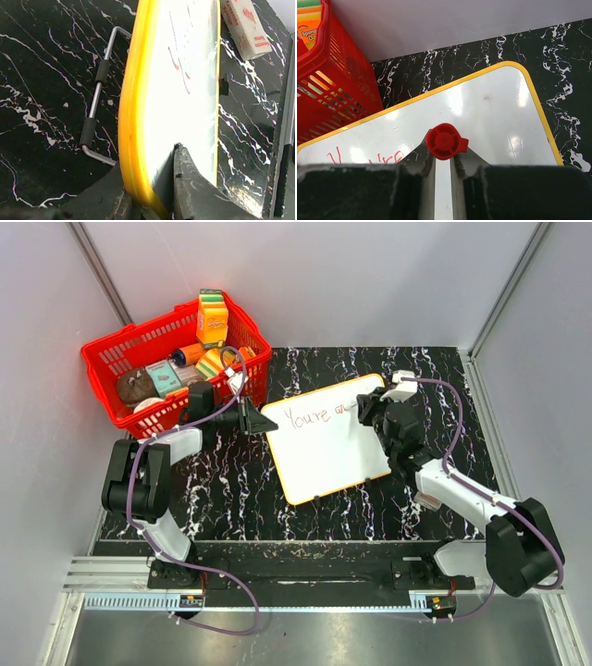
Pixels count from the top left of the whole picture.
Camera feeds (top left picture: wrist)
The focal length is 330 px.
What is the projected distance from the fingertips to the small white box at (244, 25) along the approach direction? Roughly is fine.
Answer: 37 cm
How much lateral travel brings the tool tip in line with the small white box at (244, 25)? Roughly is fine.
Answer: 14 cm to the right
